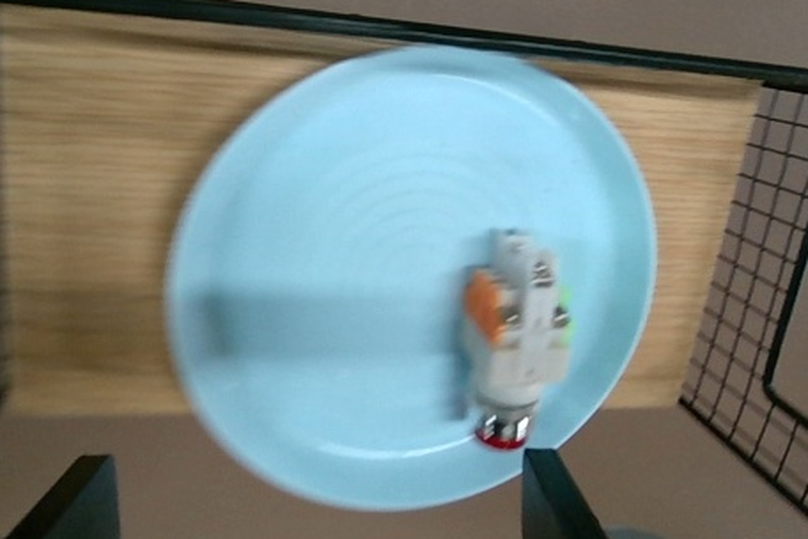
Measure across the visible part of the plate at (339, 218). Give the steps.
Actual span: about 19.4 cm
Edge pixels: (186, 388), (635, 164)
Span in pixels = sqrt((635 - 186)^2 + (388 - 164)^2) = 502 px
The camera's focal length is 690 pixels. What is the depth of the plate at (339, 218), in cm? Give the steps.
Depth = focal length * actual span / span in pixels = 690 * 19.4 / 502 = 26.7 cm
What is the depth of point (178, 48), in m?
0.232
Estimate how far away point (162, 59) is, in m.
0.232
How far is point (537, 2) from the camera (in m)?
0.417
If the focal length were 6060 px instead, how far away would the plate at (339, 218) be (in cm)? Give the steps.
Depth = focal length * actual span / span in pixels = 6060 * 19.4 / 502 = 234.2 cm
